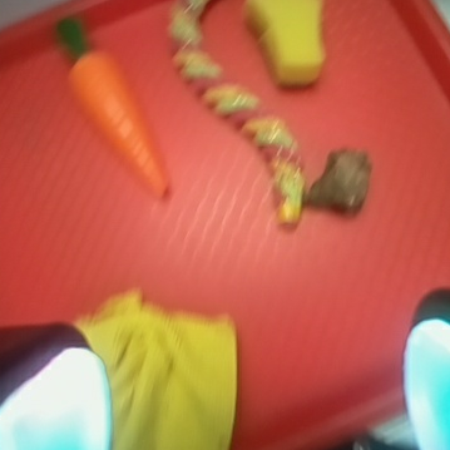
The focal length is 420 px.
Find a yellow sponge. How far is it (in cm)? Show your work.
Position in the image: (287, 35)
Edge pixels: (258, 37), (322, 34)
Span in pixels = √((322 - 258)² + (37 - 34)²) = 64 px
Actual span ≈ 3.9 cm
Distance = focal length × actual span / span in pixels = 420 × 3.9 / 64 = 25.6 cm
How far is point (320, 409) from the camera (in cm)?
21.9
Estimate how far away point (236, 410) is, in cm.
21.9
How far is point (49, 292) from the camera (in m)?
0.233
